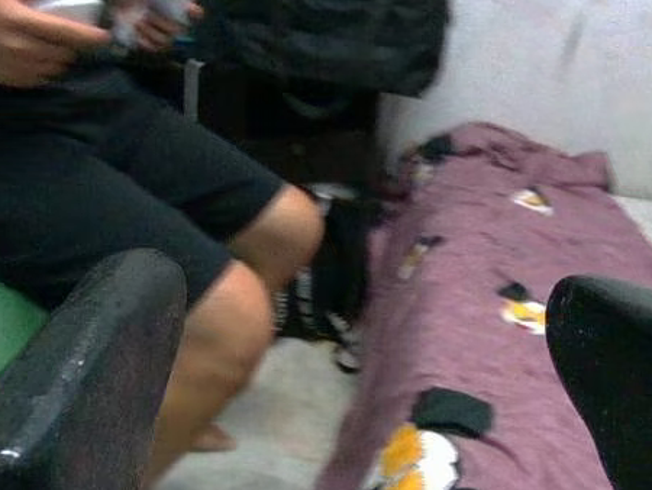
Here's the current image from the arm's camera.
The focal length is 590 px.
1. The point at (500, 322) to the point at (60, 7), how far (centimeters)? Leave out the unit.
67.3
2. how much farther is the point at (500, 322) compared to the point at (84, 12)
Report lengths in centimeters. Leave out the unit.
28.1
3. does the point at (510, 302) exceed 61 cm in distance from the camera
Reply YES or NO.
YES
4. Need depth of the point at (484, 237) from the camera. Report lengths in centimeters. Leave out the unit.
109.8
